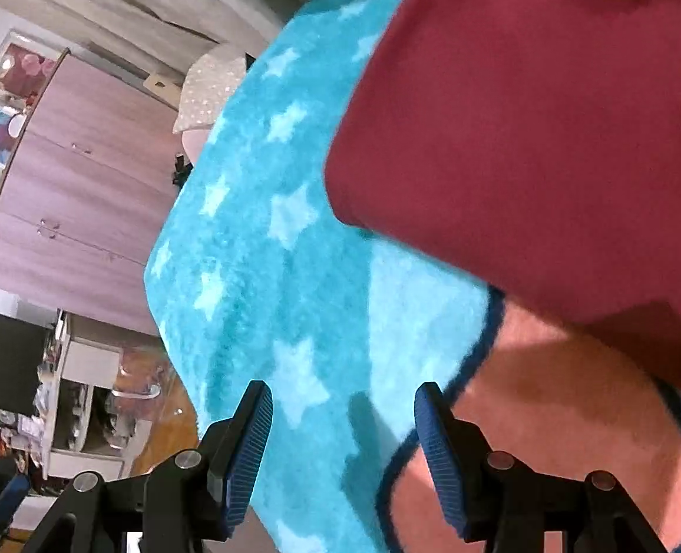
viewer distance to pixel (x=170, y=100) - 1.265m
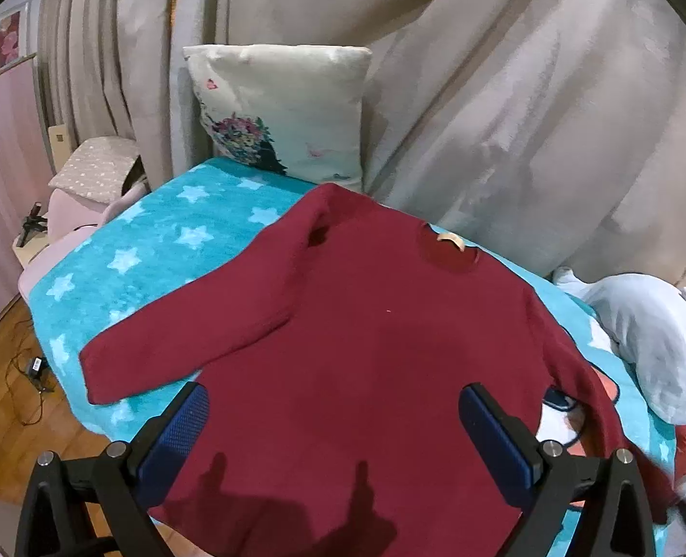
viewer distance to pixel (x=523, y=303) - 0.387m
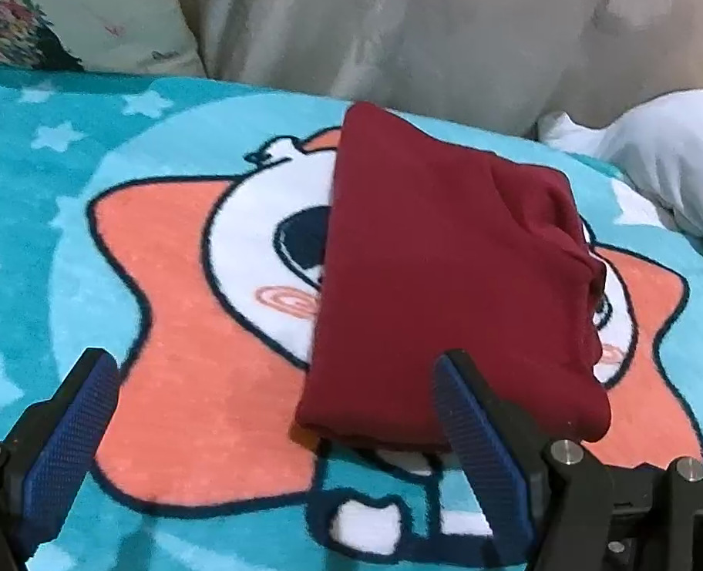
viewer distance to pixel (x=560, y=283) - 0.272m
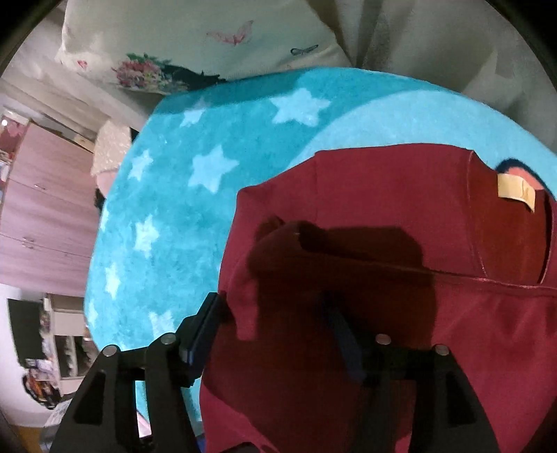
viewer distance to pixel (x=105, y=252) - 0.261m
